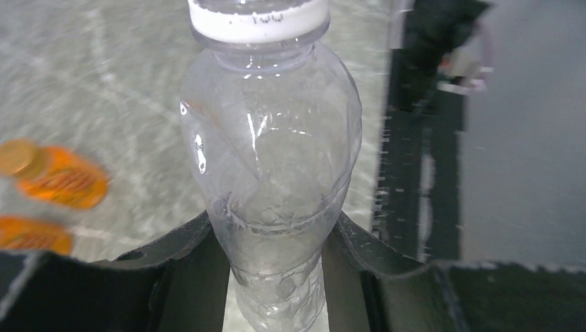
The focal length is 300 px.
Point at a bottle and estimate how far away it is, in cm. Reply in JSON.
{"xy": [59, 179], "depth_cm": 32.5}
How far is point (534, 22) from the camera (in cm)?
53.7
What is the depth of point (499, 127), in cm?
45.8
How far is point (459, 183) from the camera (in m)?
0.423
